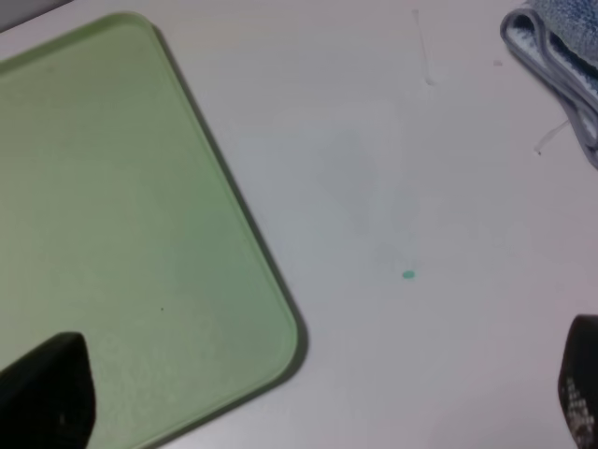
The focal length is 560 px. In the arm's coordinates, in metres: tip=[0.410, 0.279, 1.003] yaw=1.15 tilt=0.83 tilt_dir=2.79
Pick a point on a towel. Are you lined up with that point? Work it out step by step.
Towel: pixel (561, 46)
Where the gripper would land if lowered straight down: (340, 448)
Error right in the picture ~ 0.178 m
Error up in the picture ~ 0.279 m
Picture right, in the arm's axes = (cos(yaw), sin(yaw)) = (cos(1.15), sin(1.15)) = (0.408, 0.913)
Picture up, in the arm's axes = (-sin(yaw), cos(yaw)) = (-0.913, 0.408)
Move = error right * picture right + error up * picture up = 0.178 * (0.408, 0.913) + 0.279 * (-0.913, 0.408) = (-0.182, 0.276) m
Goal = tip + move = (0.410, 0.279) + (-0.182, 0.276) = (0.228, 0.555) m
Distance to move = sqrt((-0.182)**2 + 0.276**2) = 0.331 m
Lined up (within 0.02 m)? 0.331 >= 0.02, so no
